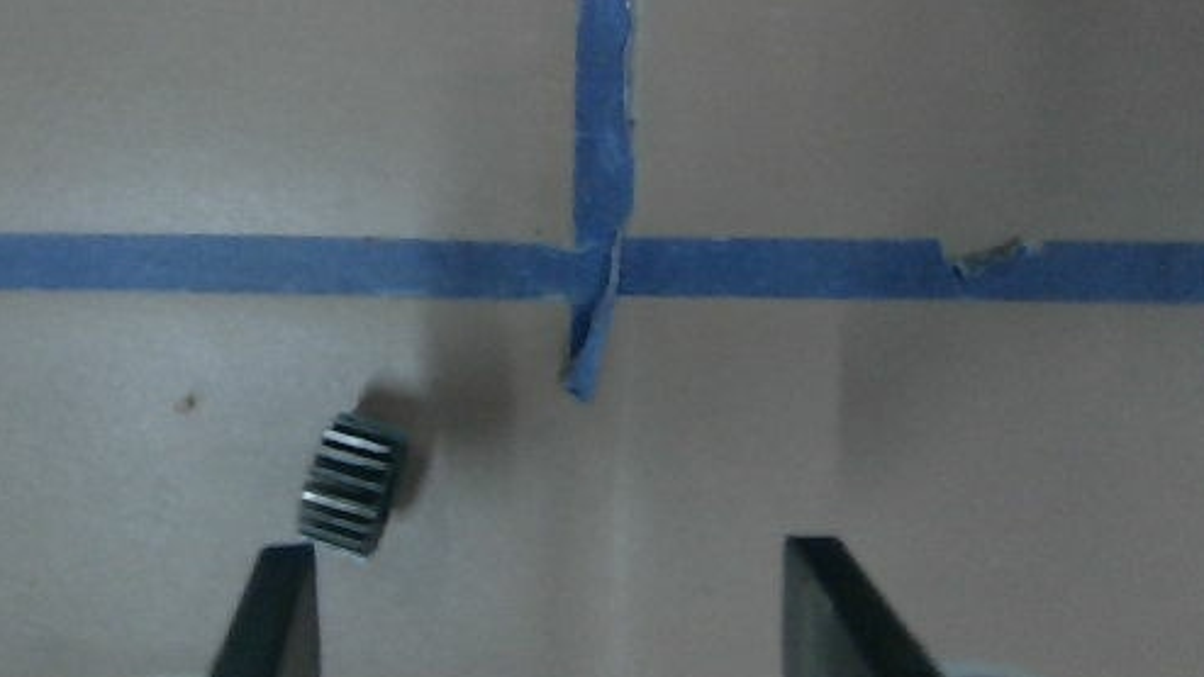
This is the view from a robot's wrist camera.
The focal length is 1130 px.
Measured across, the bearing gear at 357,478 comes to 1.5 cm.
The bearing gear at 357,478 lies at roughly 18.4 cm from the camera.
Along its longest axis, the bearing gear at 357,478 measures 2.1 cm.
